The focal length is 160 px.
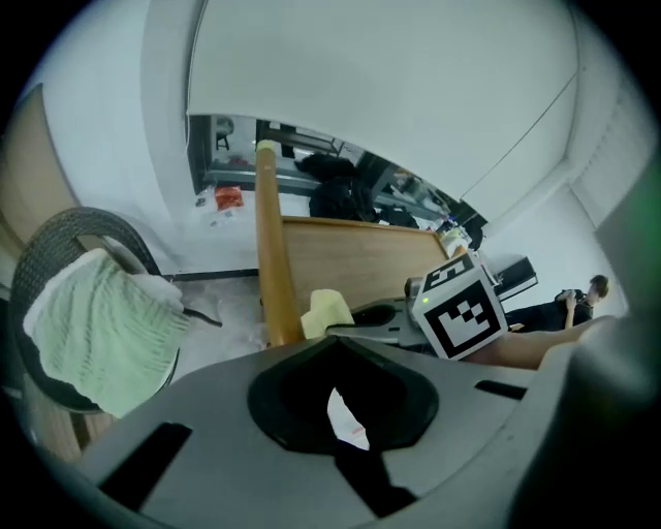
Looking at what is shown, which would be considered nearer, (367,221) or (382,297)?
(382,297)

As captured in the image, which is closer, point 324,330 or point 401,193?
point 324,330

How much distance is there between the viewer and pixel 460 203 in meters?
1.675

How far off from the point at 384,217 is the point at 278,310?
104.1 cm

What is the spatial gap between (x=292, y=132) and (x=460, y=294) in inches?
65.11

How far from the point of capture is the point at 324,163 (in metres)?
0.844

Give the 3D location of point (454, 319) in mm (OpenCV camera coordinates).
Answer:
(94, 45, 101)

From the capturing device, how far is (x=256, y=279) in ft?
2.829

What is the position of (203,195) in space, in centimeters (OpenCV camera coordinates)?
(-57.6, -29.5, 54.2)

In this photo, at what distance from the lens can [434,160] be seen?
2.223ft

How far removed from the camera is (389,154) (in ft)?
1.997

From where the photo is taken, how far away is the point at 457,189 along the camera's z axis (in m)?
0.944

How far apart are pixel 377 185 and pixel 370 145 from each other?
29.5 cm

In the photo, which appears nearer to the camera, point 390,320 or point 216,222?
point 390,320

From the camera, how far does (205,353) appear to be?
0.572 meters

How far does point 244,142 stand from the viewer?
150.8 centimetres

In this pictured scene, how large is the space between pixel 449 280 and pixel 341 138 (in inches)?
24.78

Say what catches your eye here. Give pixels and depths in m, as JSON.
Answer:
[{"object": "cloth", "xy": [328, 309], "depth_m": 0.200}, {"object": "slanted wooden rail", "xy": [272, 248], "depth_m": 0.131}]
